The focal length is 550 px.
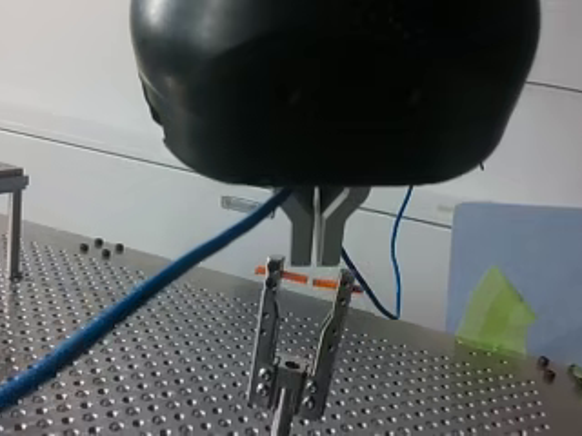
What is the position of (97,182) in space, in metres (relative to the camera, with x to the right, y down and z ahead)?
(-0.425, -0.078, 1.204)

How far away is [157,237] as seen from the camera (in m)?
1.195

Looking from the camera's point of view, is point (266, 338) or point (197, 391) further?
point (197, 391)

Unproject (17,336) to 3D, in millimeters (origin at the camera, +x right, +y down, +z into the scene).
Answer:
(-221, 96, 439)

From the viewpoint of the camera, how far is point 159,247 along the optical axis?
47.20 inches

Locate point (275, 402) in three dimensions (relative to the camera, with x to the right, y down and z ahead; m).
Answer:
(-0.006, 0.075, 0.223)

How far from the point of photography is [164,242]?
1193mm

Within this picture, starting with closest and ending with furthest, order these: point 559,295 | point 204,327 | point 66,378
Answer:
point 66,378 → point 204,327 → point 559,295

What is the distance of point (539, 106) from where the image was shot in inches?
43.73

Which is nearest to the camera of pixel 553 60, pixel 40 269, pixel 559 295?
pixel 40 269

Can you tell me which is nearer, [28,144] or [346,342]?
[346,342]

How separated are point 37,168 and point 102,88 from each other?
1.016 feet

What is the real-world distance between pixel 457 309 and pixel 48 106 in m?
1.215

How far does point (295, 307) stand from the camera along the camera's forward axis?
0.600 metres

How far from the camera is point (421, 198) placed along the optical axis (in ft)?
3.821

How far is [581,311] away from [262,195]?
600 mm

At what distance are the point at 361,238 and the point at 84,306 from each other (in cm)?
65.9

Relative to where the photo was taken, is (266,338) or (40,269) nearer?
(266,338)

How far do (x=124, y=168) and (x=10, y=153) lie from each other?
0.958 feet

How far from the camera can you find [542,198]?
1.142 m

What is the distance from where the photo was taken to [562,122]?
3.624 feet

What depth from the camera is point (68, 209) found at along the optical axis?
123.9cm

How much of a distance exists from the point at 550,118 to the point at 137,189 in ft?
2.789
